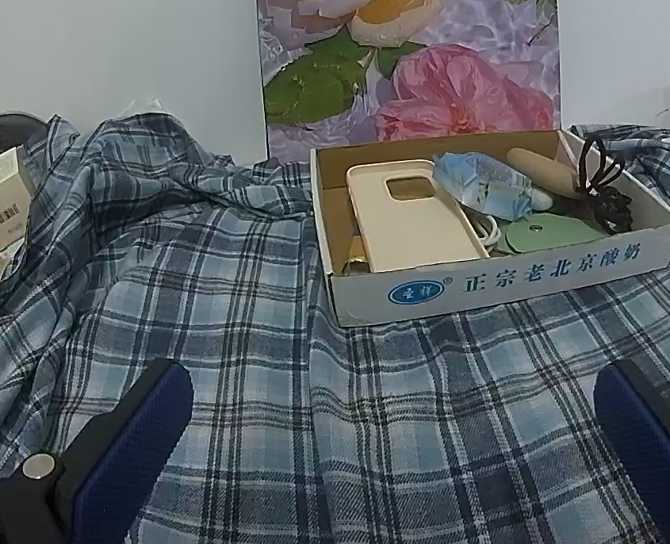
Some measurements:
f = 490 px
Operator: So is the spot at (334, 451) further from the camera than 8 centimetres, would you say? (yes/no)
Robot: yes
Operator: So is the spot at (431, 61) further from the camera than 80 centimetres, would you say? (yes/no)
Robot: no
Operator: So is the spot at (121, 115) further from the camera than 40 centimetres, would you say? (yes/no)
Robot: yes
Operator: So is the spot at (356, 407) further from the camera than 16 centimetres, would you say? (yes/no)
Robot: yes
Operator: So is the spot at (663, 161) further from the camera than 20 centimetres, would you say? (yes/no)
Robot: yes
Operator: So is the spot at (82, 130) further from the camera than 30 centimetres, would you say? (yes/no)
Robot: yes
